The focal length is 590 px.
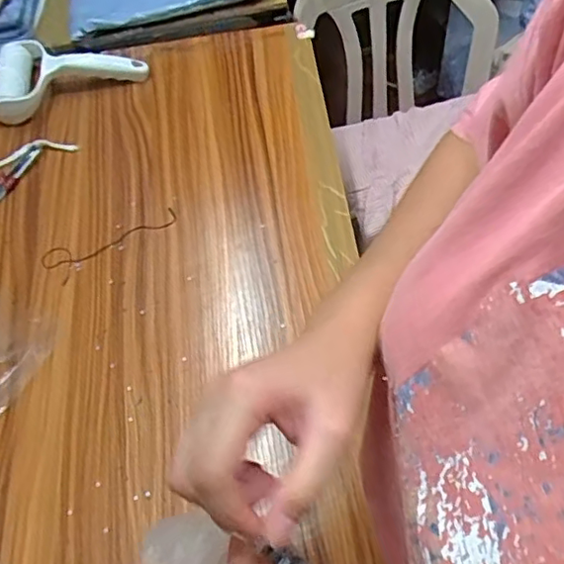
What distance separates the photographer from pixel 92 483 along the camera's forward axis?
19.81 inches

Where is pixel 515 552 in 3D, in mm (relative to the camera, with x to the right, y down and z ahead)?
(83, 96, 206)

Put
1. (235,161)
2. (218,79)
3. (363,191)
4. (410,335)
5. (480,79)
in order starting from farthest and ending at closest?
(480,79) > (363,191) > (218,79) > (235,161) > (410,335)

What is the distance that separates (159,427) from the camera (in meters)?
0.528

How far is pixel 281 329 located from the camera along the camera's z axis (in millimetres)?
569

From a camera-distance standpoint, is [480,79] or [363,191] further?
[480,79]

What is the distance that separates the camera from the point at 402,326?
0.272m

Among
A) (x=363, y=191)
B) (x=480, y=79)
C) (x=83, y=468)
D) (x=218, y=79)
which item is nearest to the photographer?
(x=83, y=468)

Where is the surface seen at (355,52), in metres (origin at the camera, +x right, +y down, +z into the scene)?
(0.139, -0.432, 1.146)

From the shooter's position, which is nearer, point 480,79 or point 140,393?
point 140,393

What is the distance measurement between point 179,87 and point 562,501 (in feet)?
2.289

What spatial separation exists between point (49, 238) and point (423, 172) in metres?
0.432

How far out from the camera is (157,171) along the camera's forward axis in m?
0.698

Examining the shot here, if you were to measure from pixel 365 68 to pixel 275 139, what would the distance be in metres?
0.527

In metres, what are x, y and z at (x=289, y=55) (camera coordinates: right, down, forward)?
(0.010, -0.298, 0.801)

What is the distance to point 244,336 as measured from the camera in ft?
1.870

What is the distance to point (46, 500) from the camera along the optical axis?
0.497 meters

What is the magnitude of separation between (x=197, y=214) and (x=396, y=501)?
40.7 cm

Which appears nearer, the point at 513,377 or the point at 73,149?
the point at 513,377

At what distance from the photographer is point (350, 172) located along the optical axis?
0.993m

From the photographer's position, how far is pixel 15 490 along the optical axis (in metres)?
0.503

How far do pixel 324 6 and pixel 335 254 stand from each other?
2.129 feet

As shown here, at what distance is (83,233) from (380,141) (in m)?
0.591
